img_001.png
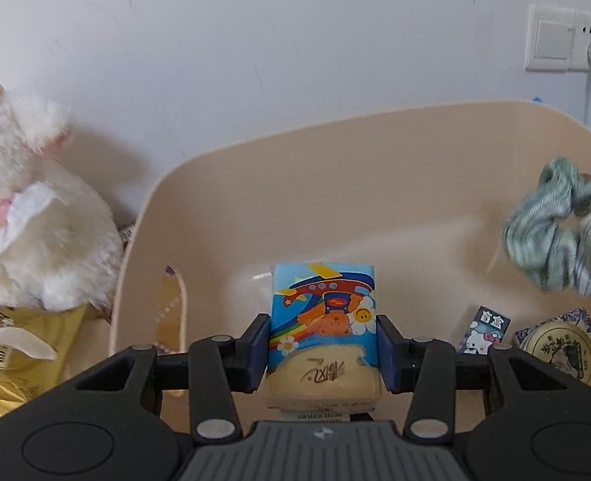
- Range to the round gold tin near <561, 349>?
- 16.1 cm
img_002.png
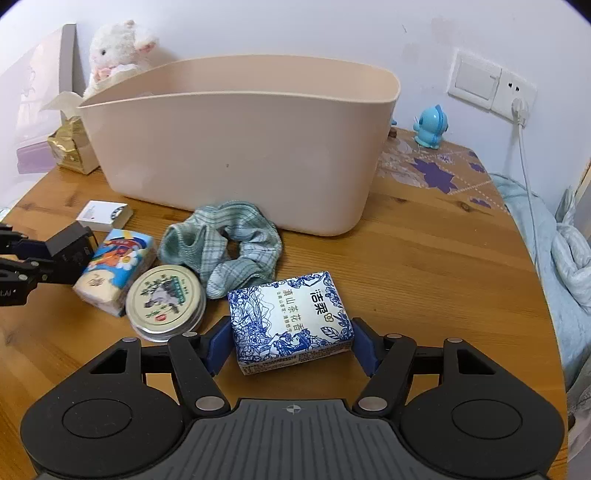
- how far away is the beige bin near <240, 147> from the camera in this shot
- 16.4 cm
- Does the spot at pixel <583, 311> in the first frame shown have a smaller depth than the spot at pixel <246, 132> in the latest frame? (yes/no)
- no
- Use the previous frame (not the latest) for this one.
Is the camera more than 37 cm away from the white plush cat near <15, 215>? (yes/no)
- no
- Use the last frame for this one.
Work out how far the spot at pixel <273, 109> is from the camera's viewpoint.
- 13.8 cm
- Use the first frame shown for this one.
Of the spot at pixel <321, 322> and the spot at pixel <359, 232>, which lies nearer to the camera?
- the spot at pixel <321, 322>
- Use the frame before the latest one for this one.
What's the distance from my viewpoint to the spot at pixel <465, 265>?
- 27.1 cm
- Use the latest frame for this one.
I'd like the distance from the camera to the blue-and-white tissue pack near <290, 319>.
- 13.3 cm
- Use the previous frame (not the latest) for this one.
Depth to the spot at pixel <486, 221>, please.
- 28.9 cm
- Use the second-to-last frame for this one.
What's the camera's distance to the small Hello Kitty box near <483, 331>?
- 20.0 cm
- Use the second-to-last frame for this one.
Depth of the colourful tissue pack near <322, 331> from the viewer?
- 14.0 cm
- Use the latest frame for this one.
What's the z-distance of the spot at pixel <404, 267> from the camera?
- 21.1 cm
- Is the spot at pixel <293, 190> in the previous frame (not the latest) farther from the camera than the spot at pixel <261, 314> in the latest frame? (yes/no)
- yes
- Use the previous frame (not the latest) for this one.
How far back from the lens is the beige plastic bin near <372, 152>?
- 24.3 cm
